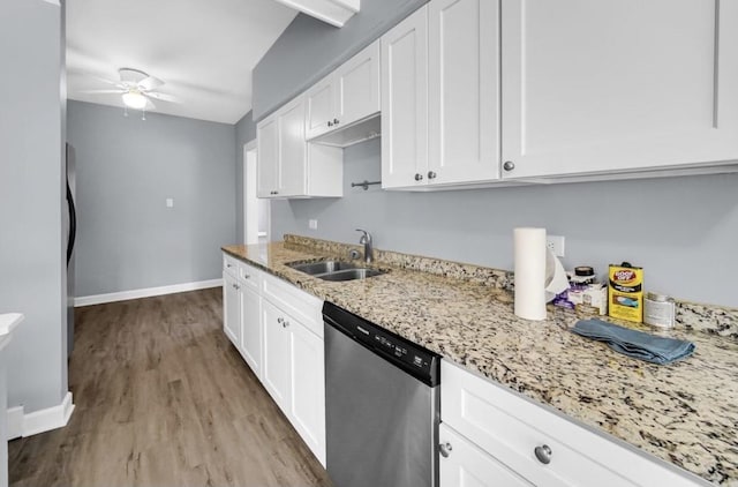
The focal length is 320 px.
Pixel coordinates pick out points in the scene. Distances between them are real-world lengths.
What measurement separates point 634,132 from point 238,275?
247 centimetres

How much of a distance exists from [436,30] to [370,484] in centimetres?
171

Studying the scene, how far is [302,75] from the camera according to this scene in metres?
2.32

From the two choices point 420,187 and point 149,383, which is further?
point 149,383

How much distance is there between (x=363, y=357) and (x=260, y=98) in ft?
9.23

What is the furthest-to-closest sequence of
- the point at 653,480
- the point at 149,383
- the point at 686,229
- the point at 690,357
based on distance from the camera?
the point at 149,383, the point at 686,229, the point at 690,357, the point at 653,480

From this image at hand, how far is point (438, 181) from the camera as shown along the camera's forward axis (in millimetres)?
1319

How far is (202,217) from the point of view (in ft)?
16.6

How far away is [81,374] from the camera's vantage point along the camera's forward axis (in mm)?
2447

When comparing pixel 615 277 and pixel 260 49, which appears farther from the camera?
pixel 260 49

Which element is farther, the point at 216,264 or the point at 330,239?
the point at 216,264

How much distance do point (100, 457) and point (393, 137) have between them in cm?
216

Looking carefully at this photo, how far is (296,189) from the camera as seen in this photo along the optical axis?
2.47 m

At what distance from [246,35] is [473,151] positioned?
2593mm

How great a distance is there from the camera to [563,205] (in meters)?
1.22

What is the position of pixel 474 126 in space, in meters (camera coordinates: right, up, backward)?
(0.38, 0.42, -1.16)

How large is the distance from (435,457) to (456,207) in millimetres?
1100

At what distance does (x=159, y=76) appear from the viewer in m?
3.50

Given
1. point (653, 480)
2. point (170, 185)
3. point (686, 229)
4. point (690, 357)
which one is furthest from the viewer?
point (170, 185)

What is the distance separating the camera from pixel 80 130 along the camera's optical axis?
4113mm

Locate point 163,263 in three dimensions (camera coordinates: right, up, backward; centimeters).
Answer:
(-305, -30, -479)

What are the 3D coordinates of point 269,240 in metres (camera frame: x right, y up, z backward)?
(-1.20, 0.03, -3.89)

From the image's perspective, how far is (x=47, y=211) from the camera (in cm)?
180
